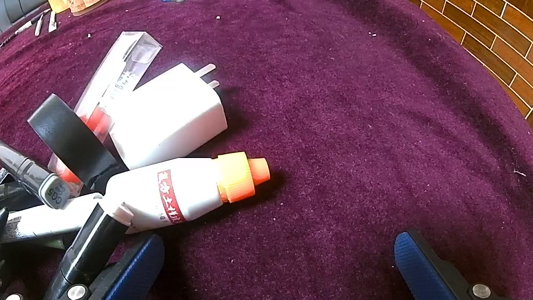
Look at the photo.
Q1. Scanned at equal distance, which of the white adapter at x=170, y=116 or the orange cap at x=239, y=173 would fill more pixels of a time-of-flight sensor's image?
A1. The white adapter

Q2. Lit by the same flash from equal distance, which of the orange cap at x=239, y=173 or the white adapter at x=170, y=116 would block less of the light?
A2. The orange cap

Q3. If you stood in front of the camera, facing it, which way, left or right, would you turn your head to look straight at the white adapter at x=170, y=116?
A3. Right

